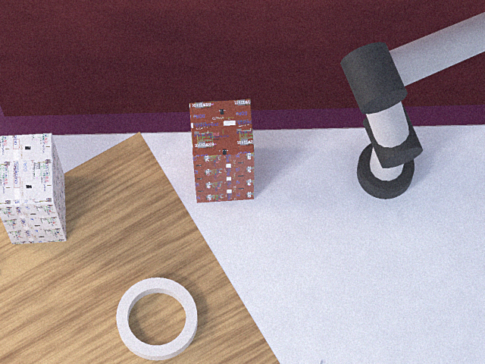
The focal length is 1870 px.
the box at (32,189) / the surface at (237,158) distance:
0.26 meters
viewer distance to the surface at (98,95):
3.08 meters
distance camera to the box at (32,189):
2.31 meters
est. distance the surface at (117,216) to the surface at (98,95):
0.63 meters
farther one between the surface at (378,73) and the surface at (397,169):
the surface at (397,169)
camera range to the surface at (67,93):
3.07 meters
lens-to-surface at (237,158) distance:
2.32 meters
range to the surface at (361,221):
2.48 meters
